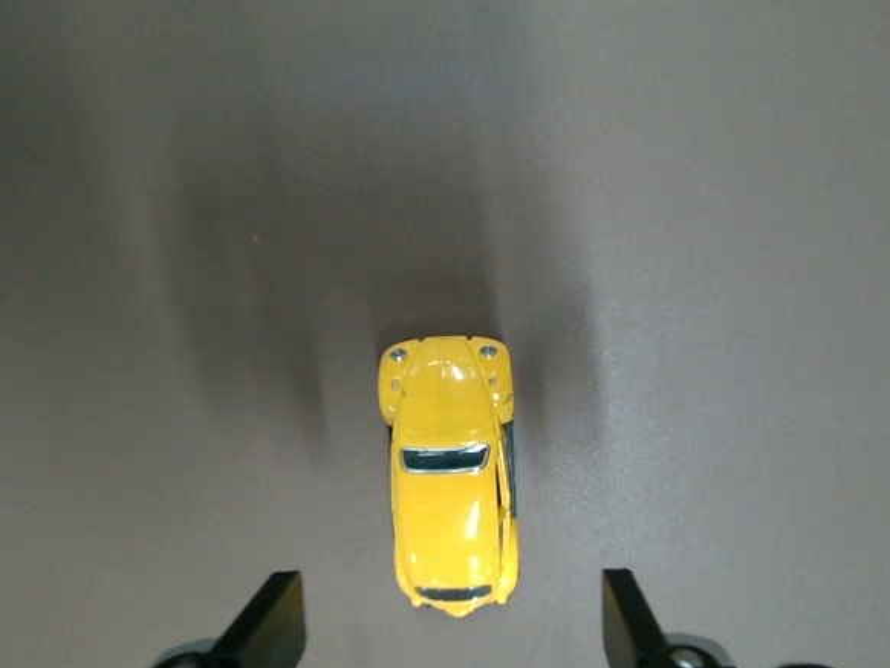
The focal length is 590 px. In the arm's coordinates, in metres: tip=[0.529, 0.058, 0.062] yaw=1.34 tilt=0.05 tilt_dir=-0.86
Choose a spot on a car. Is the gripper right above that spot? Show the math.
Car: at (450, 492)
Going straight down, the gripper lands at: (460, 547)
Error right in the image ≈ -0.002 m
Error up in the image ≈ 0.018 m
Image right, in the arm's axes = (cos(yaw), sin(yaw)) = (cos(1.34), sin(1.34)) = (0.229, 0.973)
Image up, in the arm's axes = (-sin(yaw), cos(yaw)) = (-0.973, 0.229)
Move = error right × image right + error up × image up = -0.002 × (0.229, 0.973) + 0.018 × (-0.973, 0.229) = (-0.018, 0.002) m
New position = tip + move = (0.529, 0.058) + (-0.018, 0.002) = (0.511, 0.060) m
Distance to move = √((-0.018)² + 0.002²) = 0.018 m
Lined up (within 0.02 m)? 0.018 < 0.02, so yes
